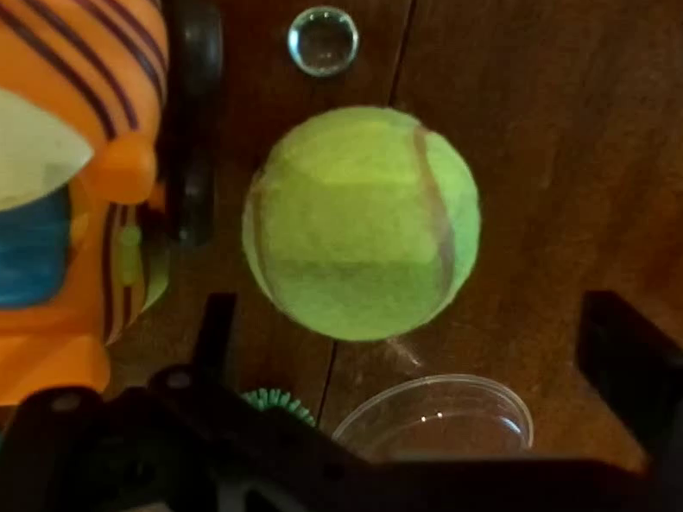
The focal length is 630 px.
What depth would a depth sensor at the camera report for the green ball, in metres? Digits only. 0.144
Before I do anything, I need to know how wide the green ball is. Use metres. Digits only. 0.057
